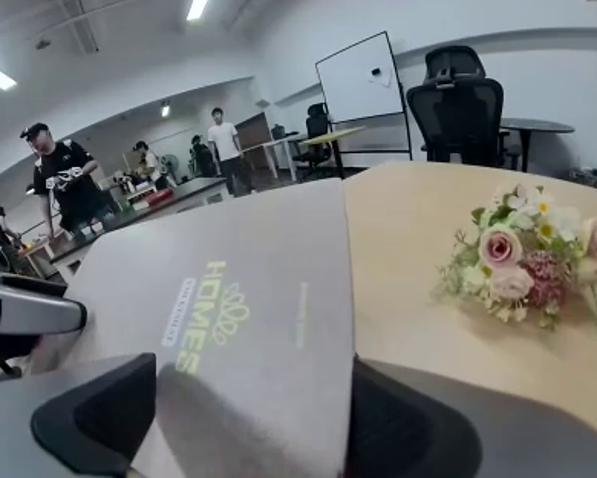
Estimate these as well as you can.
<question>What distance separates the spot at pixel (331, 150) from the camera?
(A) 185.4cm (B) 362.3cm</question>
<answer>(B) 362.3cm</answer>
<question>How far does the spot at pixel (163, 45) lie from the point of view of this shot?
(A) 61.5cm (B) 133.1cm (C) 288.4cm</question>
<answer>(C) 288.4cm</answer>
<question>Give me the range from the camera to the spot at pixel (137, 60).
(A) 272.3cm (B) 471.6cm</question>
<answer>(A) 272.3cm</answer>
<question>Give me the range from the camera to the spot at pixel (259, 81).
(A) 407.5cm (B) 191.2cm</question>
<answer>(A) 407.5cm</answer>
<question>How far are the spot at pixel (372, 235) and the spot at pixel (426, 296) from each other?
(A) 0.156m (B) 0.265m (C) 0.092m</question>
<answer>(A) 0.156m</answer>
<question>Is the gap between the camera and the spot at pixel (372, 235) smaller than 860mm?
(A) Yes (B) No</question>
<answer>(A) Yes</answer>
